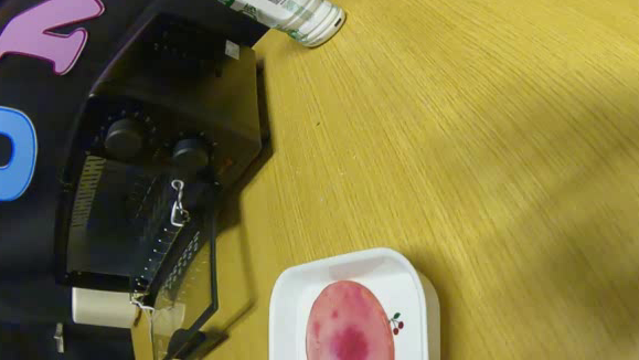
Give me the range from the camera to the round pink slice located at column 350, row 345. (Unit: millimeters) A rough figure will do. about 175 millimetres
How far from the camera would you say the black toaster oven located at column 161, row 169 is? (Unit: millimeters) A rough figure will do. about 328 millimetres
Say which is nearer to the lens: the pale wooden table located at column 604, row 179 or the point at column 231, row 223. the pale wooden table located at column 604, row 179
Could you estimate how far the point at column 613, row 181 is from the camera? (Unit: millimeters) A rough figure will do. about 126 millimetres
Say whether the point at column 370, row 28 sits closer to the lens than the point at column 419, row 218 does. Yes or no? no
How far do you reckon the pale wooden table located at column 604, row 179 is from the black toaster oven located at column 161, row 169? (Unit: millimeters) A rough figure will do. about 344 millimetres
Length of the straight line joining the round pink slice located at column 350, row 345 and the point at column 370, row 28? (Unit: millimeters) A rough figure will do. about 316 millimetres
